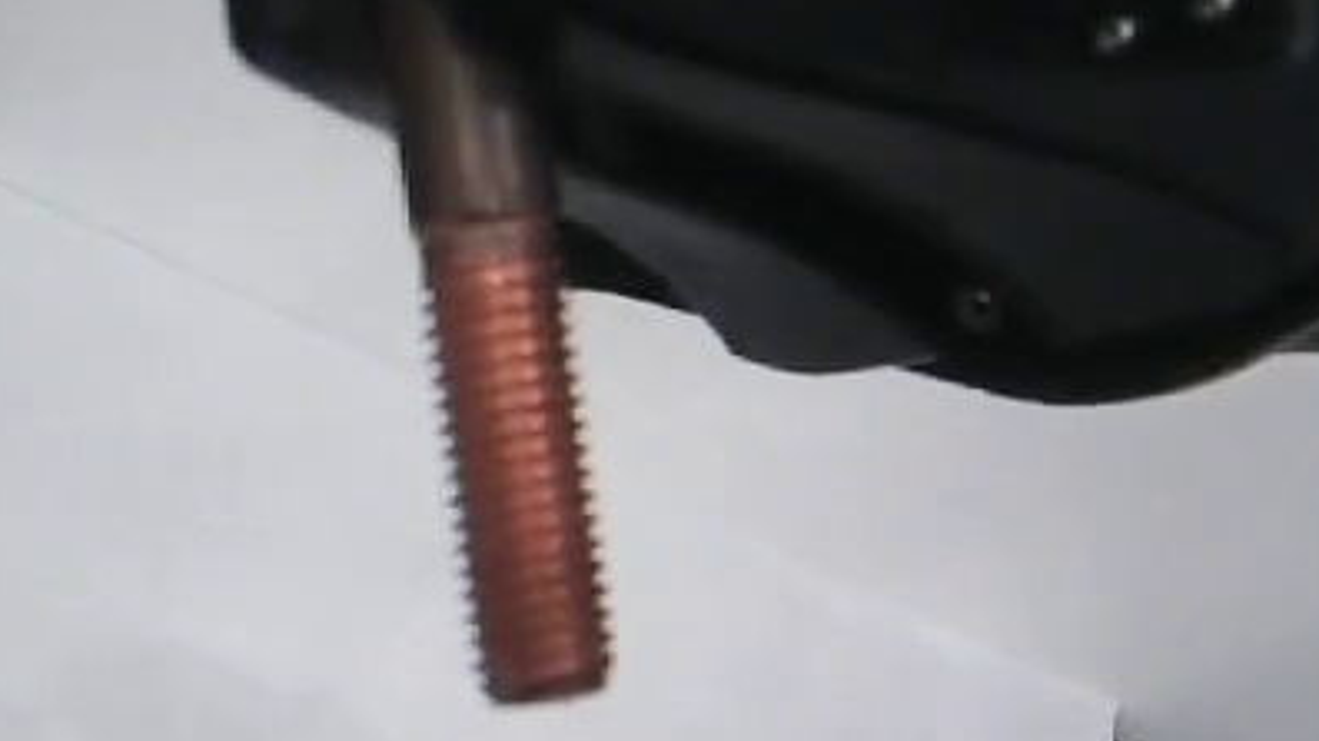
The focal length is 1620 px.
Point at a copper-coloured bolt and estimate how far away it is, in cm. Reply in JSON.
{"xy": [519, 330], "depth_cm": 9.4}
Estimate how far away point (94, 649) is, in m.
0.51
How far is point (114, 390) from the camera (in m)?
0.64
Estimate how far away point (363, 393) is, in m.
0.72
